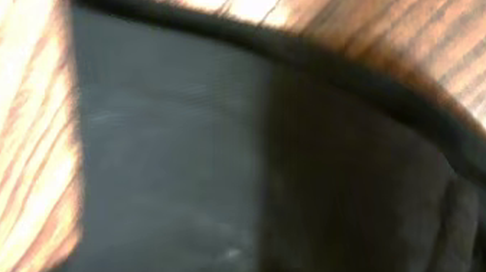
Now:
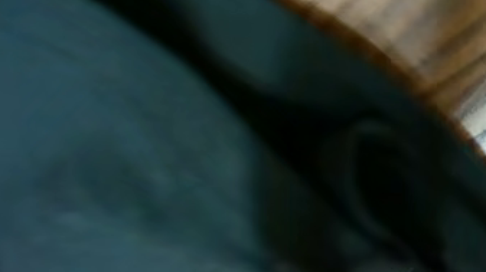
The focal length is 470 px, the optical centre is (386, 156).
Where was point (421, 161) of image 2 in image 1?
[450, 160]
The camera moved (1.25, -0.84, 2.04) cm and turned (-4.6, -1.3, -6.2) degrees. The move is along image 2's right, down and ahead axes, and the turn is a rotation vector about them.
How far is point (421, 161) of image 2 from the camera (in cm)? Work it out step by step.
Same point in image 1: (450, 160)
Lens distortion: small
Without the rotation = (450, 160) rotated by (4.6, 1.3, 6.2) degrees = (462, 130)
Disparity in x = 462 − 421 = 41 px
Pixels from centre = 462 − 386 = 76 px
Depth = (focal length × move right − pixels from centre × move ahead) / disparity = (470 × 1.25 − 76 × 2.04) / 41 = (587.5 − 155.04) / 41 = 432.46 / 41 = 10.5 cm
